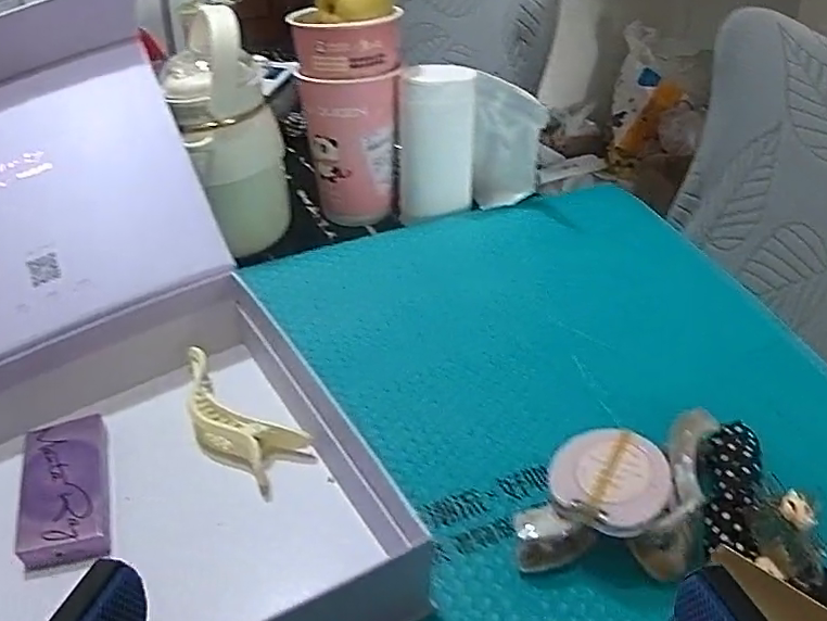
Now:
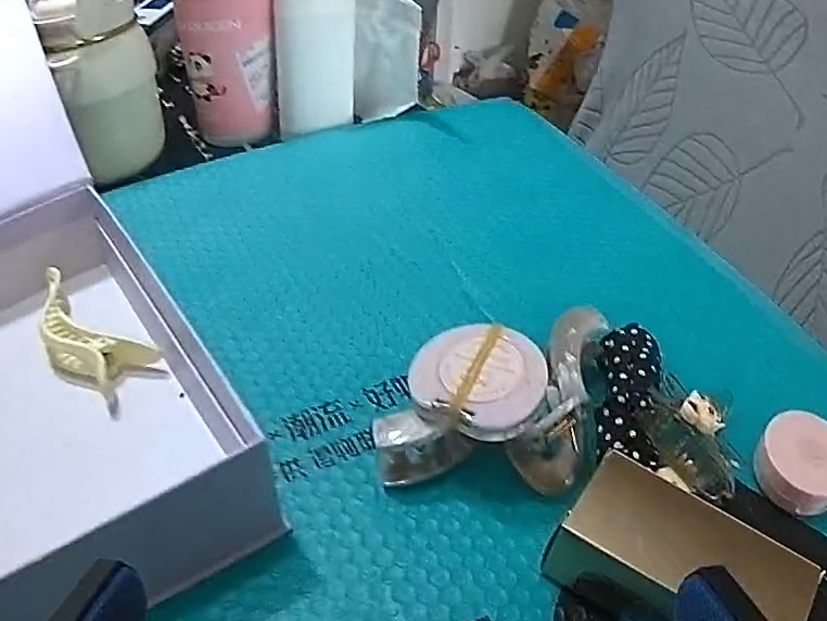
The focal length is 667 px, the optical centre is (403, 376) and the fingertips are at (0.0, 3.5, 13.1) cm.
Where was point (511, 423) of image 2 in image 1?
[638, 522]
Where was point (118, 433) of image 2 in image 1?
[271, 514]
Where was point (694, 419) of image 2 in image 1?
[791, 517]
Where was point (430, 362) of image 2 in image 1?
[567, 464]
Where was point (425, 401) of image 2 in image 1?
[564, 500]
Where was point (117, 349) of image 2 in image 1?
[268, 434]
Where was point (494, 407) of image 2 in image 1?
[624, 508]
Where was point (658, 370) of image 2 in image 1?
[760, 468]
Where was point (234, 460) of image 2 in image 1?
[405, 556]
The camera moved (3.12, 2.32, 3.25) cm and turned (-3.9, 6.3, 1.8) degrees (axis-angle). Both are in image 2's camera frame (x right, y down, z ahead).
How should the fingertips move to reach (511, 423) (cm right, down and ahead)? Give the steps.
Match in image 1: (638, 522)
Lens distortion: too large to triangulate
Depth by eye: about 24.6 cm
Right of the camera = (x - centre x) * depth / focal length = (511 - 403) * 24.6 / 667 = 4.0 cm
Down from the camera = (y - centre y) * depth / focal length = (423 - 376) * 24.6 / 667 = 1.7 cm
From the fingertips = (right, down, depth) - fingertips = (4.0, 1.7, 24.6) - (0.0, 3.5, 13.1) = (4.0, -1.8, 11.5) cm
Between the fingers? no
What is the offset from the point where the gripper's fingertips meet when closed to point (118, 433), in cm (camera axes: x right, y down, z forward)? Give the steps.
Match in image 1: (271, 514)
Lens distortion: too large to triangulate
Depth by eye: about 28.7 cm
Right of the camera: about -13.1 cm
Down from the camera: about 2.6 cm
From the fingertips = (right, down, depth) - fingertips = (-13.1, 2.6, 28.7) - (0.0, 3.5, 13.1) = (-13.1, -0.9, 15.6) cm
Between the fingers? no
